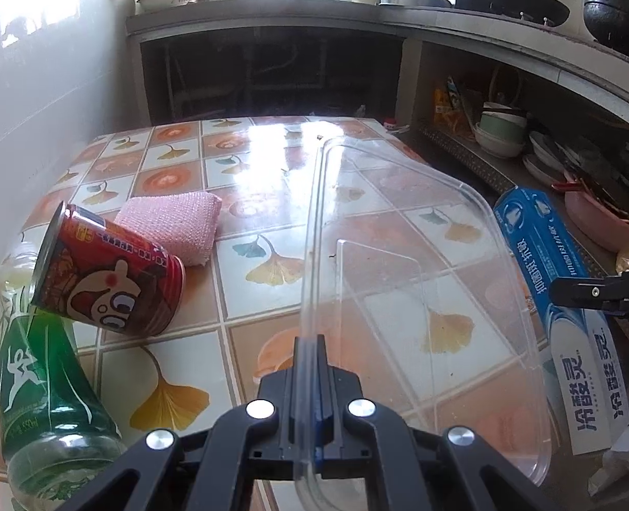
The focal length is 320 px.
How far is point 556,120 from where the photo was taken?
2.817 ft

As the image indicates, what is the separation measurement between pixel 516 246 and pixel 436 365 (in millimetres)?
111

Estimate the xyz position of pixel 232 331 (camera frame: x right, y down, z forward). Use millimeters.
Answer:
(-55, 51, 204)

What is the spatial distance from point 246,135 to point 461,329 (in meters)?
0.433

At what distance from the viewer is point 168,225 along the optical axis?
0.241 m

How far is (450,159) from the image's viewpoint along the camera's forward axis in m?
1.028

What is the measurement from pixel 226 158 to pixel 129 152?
192mm

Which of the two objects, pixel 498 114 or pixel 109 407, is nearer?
pixel 109 407

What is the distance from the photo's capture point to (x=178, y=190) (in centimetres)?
34.6

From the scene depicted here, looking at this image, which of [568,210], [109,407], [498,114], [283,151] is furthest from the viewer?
[498,114]

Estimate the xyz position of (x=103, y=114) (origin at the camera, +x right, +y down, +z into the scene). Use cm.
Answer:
(-55.6, -38.5, 64.6)

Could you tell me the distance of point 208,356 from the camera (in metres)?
0.188

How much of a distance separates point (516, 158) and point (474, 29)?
16.49 inches

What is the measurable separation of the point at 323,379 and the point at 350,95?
156.3cm

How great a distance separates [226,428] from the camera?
0.223ft

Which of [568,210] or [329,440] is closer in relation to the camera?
[329,440]

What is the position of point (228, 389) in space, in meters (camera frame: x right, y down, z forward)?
(-0.051, 0.079, 0.172)

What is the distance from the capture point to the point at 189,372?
0.178 m

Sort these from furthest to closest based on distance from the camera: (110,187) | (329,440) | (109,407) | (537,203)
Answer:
(110,187) > (537,203) > (109,407) > (329,440)

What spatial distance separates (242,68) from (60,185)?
1167 mm

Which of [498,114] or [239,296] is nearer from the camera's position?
[239,296]

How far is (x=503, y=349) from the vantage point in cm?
19.3

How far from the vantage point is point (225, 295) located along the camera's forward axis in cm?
22.9
